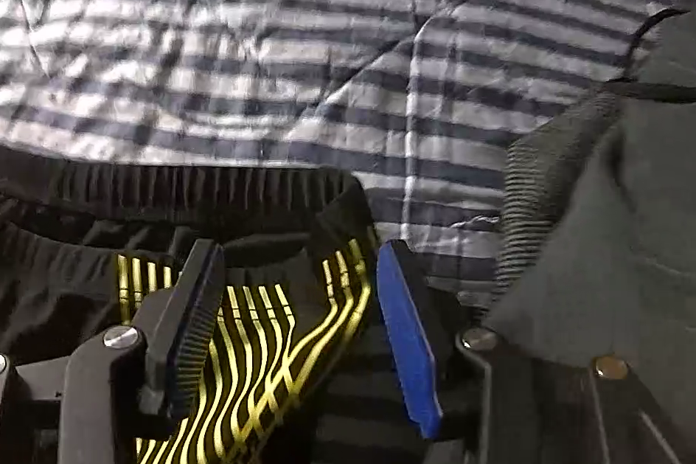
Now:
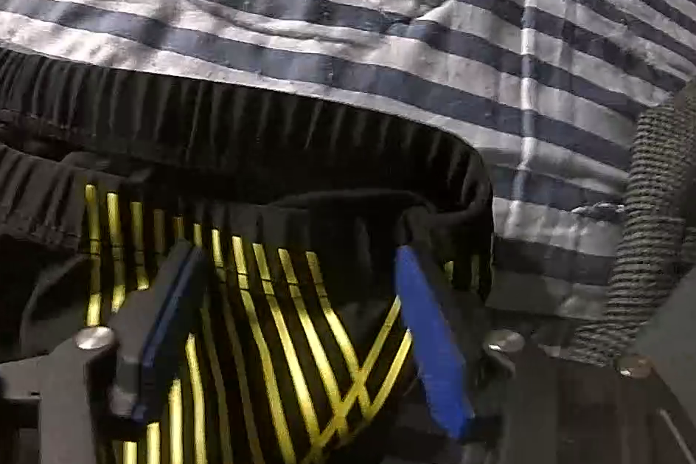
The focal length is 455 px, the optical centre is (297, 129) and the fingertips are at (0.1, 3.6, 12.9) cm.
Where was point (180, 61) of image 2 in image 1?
[161, 153]
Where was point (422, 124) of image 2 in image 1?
[329, 176]
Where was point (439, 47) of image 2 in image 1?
[339, 121]
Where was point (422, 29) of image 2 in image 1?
[326, 109]
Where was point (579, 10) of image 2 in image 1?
[459, 68]
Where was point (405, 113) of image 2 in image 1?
[316, 168]
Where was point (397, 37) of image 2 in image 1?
[307, 118]
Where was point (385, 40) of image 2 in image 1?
[299, 122]
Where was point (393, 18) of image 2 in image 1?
[304, 105]
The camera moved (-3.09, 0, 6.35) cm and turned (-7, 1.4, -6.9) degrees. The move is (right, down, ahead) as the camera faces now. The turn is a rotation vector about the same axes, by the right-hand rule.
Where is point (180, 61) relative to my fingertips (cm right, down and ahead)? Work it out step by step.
Same point in image 1: (161, 153)
Lens distortion: too large to triangulate
Depth by eye ≈ 14.0 cm
Right of the camera = (x − centre x) × depth / focal length = (180 − 297) × 14.0 / 455 = -3.6 cm
Down from the camera = (y − centre y) × depth / focal length = (61 − 129) × 14.0 / 455 = -2.1 cm
From the fingertips = (right, down, depth) − fingertips = (-3.6, -2.1, 14.0) − (0.1, 3.6, 12.9) = (-3.7, -5.7, 1.1) cm
If I closed now, would that point be between the fingertips? no
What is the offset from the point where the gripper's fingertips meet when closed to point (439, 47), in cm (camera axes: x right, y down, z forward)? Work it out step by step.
Same point in image 1: (339, 121)
Lens distortion: small
Corrected for the turn = (339, 121) rotated by (7, -1.4, 6.9) degrees = (332, 70)
Shift in x = 332 − 439 = -107 px
Pixels from centre = 332 − 297 = 35 px
Depth = (focal length × move right − pixels from centre × move ahead) / shift = (455 × (-3.09) − 35 × 6.35) / (-107) = (-1405.95 − 222.25) / (-107) = -1628.2 / (-107) = 15.2 cm
Right of the camera ≈ 5.0 cm
Down from the camera ≈ -2.9 cm
From the fingertips = (right, down, depth) − fingertips = (5.0, -2.9, 15.2) − (0.1, 3.6, 12.9) = (4.9, -6.5, 2.3) cm
If I closed now, would that point be between the fingertips? no
